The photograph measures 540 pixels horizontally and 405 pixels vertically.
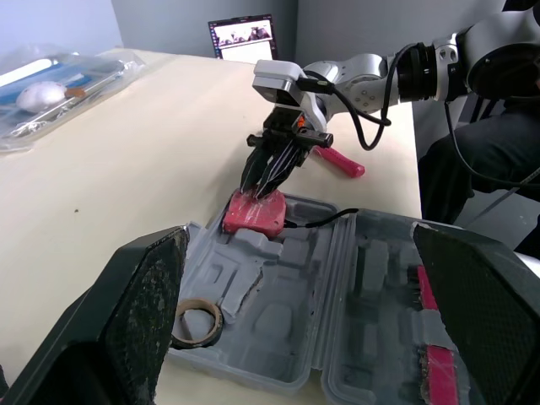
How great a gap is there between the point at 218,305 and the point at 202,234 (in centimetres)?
8.2

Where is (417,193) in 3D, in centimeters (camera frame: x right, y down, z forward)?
(17.2, -0.9, 39.4)

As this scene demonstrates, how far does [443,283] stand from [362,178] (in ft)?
1.12

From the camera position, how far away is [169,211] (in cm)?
36.2

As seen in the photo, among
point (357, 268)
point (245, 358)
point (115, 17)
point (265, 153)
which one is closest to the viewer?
point (245, 358)

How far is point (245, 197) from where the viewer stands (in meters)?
0.35

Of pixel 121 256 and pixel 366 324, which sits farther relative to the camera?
pixel 366 324

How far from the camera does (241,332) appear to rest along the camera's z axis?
241 millimetres

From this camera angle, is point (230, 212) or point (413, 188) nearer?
point (230, 212)

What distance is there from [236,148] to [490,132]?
761 mm

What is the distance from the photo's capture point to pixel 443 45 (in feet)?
1.09

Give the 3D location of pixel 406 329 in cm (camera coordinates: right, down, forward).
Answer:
(9.7, 9.3, 24.1)

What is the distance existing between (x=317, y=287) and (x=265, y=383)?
0.08 m

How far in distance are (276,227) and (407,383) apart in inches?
6.60

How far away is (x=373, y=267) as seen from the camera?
0.29 m

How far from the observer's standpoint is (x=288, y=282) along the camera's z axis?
277 millimetres

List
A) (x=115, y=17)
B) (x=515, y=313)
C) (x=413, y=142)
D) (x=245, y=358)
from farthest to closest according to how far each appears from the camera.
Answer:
(x=115, y=17), (x=413, y=142), (x=245, y=358), (x=515, y=313)

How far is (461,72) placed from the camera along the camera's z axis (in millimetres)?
334

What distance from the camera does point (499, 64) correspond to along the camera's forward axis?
0.31 m

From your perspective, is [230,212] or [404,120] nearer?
[230,212]

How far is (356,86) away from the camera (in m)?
0.36

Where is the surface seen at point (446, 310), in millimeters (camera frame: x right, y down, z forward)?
(45, 28, 85)

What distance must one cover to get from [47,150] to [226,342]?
15.91 inches
